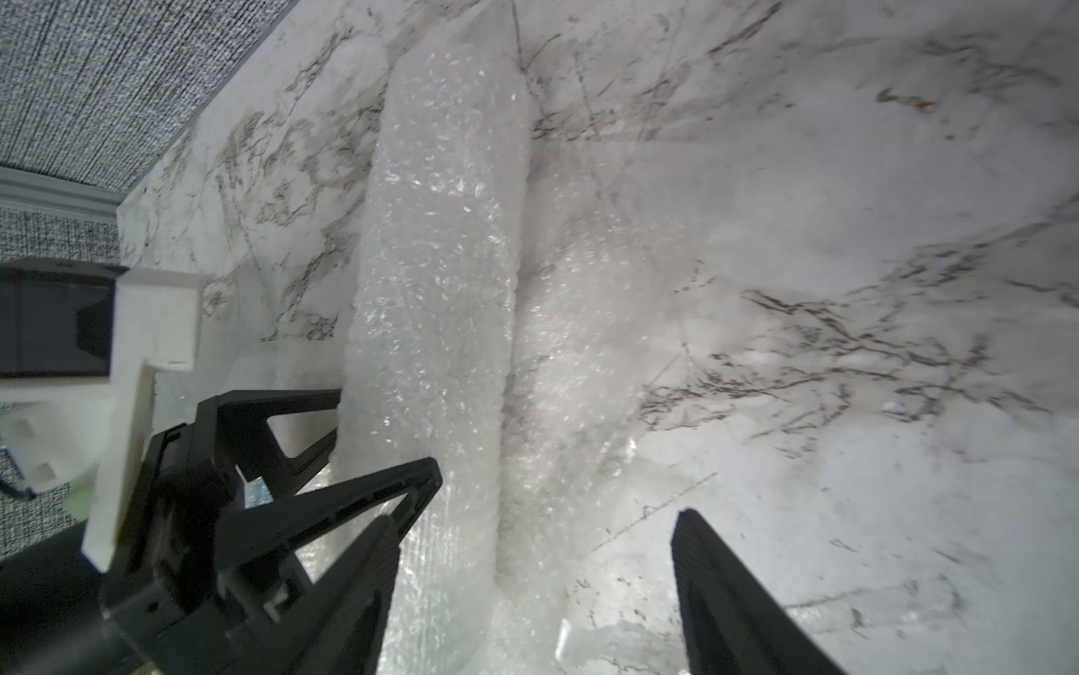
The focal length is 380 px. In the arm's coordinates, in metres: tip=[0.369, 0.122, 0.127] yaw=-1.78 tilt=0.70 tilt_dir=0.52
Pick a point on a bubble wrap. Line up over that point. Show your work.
Bubble wrap: at (425, 401)
Where the gripper would land: (637, 439)
Error right in the image ≈ -0.085 m
Error up in the image ≈ 0.020 m
Image right, in the arm's axes = (cos(yaw), sin(yaw)) = (cos(-1.78), sin(-1.78)) = (-0.208, -0.978)
Image up, in the arm's axes = (-sin(yaw), cos(yaw)) = (0.978, -0.208)
Move = error right · image right + error up · image up = -0.085 · (-0.208, -0.978) + 0.020 · (0.978, -0.208) = (0.037, 0.079) m
Goal = tip + move = (0.369, 0.122) + (0.037, 0.079) = (0.406, 0.201) m
Distance to move = √(0.037² + 0.079²) = 0.087 m
Lined up to begin with (within 0.02 m)? 0.087 ≥ 0.02, so no
